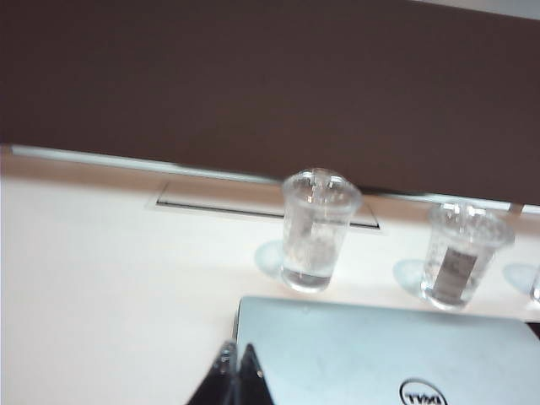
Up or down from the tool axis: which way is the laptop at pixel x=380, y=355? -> Go down.
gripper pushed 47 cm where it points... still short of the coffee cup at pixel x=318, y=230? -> No.
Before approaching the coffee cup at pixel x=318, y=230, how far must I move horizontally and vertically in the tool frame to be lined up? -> You'd move 5.2 cm right and 15.4 cm down.
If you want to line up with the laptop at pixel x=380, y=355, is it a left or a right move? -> The laptop at pixel x=380, y=355? right.
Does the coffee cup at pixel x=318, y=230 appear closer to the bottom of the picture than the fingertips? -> No.
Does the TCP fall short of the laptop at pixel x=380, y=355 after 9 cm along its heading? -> Yes.
